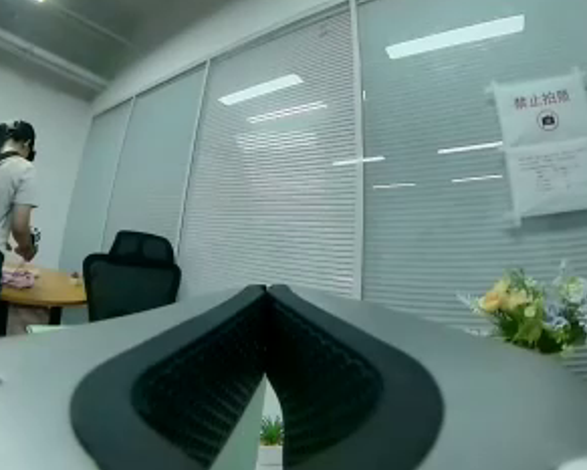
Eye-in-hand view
How far away does point (226, 174) sit from the point where this was shot?
(A) 5.58 meters (B) 0.84 meters (C) 2.97 meters (D) 1.58 meters
(D)

Which sits in front relative to the camera, point (394, 19) or point (79, 144)?
(A) point (79, 144) (B) point (394, 19)
(B)

Judging by depth only, is point (412, 174) nearer to the viewer than point (85, 164)?
(A) Yes (B) No
(A)

Depth to point (103, 43), please.
(A) 2.87 meters (B) 6.30 meters (C) 13.82 meters (D) 1.31 meters
(A)

In the actual world, point (394, 19) is how far from point (273, 200)?
(A) 1.89 meters (B) 6.75 meters (C) 3.57 meters (D) 1.00 meters
(D)

What is the depth value of point (273, 200)?
(A) 7.75 meters (B) 4.38 meters (C) 2.47 meters (D) 1.40 meters
(D)

